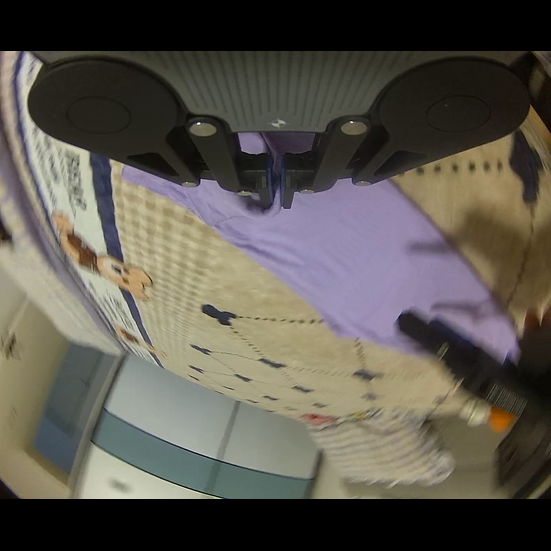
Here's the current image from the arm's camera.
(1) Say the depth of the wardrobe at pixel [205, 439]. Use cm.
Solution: 144.3 cm
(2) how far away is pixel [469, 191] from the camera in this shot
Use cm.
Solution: 14.5 cm
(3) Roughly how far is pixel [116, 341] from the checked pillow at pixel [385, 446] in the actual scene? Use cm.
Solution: 125.9 cm
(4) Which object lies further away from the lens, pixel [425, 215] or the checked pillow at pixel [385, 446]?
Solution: The checked pillow at pixel [385, 446]
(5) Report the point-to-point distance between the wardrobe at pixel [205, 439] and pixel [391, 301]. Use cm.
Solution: 179.7 cm
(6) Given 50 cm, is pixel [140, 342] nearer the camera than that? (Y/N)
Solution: N
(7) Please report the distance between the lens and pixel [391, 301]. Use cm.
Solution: 25.3 cm
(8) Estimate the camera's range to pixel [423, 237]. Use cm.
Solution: 18.4 cm
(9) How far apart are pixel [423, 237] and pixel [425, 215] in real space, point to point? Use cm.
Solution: 2.1 cm
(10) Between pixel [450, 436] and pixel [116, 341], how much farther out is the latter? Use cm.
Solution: 41.5 cm
